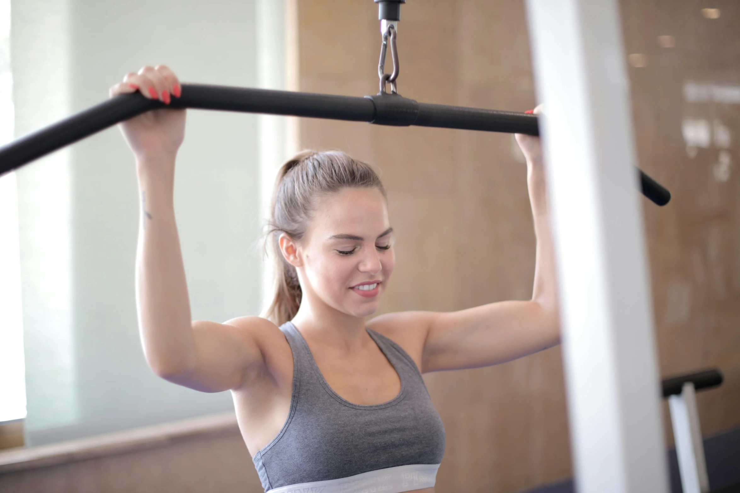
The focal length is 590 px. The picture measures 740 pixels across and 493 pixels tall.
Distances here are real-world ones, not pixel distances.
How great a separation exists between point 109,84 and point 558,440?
2.53 metres

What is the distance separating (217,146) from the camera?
2.15 m

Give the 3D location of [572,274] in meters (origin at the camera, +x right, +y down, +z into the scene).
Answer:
(0.15, 0.02, 0.43)

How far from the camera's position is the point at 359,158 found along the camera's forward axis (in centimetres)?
228

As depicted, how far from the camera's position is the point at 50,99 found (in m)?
1.88

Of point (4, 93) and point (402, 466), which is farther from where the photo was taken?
point (4, 93)

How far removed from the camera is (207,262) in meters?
2.14

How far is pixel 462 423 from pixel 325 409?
65.6 inches

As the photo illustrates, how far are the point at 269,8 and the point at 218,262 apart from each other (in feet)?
3.21

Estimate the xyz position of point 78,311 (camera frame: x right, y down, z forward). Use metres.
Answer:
(-0.96, 0.21, 1.92)

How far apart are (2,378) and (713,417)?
3.58 m

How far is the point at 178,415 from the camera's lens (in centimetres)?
208

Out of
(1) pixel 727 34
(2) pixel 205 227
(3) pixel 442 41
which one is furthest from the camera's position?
(1) pixel 727 34

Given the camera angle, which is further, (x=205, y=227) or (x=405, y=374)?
(x=205, y=227)

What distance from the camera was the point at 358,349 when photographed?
128 centimetres

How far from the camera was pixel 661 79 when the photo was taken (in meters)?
3.22

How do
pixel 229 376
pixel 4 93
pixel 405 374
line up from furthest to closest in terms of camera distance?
1. pixel 4 93
2. pixel 405 374
3. pixel 229 376

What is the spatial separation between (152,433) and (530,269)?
1.79 metres

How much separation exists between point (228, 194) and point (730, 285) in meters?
2.97

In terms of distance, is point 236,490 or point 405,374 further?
point 236,490

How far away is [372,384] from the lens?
1208 mm

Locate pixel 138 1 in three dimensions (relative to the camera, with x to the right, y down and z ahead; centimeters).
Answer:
(-79, -84, 200)

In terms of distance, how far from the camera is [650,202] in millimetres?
3111
